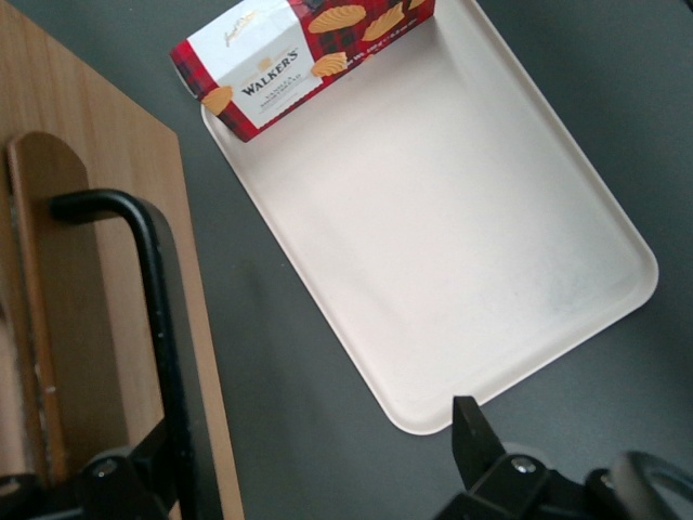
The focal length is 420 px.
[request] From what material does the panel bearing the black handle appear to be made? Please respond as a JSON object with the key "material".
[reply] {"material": "wood"}
[request] Distance of the spot at pixel (211, 405) from the lens? Use inches. Answer in a sentence.
[reply] The spot at pixel (211, 405) sits about 8.6 in away.
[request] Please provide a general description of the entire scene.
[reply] A pale, rounded rectangular tray rests on a dark grey surface, with a red tartan Walkers box at its upper end. To the left is a light wooden panel fitted with a black bar handle. Dark mechanical parts, apparently belonging to a gripper, are visible along the lower edge.
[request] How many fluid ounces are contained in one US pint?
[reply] 16 US fluid ounces
[request] How far does the camera sit from the tray at (455, 217)? Use inches. Tell me briefly.
[reply] Maybe 14.8 in.
[request] How far from the camera would you say the box at (292, 54) is? Use inches. Tell me briefly.
[reply] Somewhere near 12.7 in.
[request] In this picture, how far from the camera is the spot at pixel (651, 65)? Use inches. Tell me briefly.
[reply] 14.4 in, roughly.
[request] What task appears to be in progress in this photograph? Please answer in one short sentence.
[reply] The task is not certain, but it may involve placing an item on a tray or removing it.
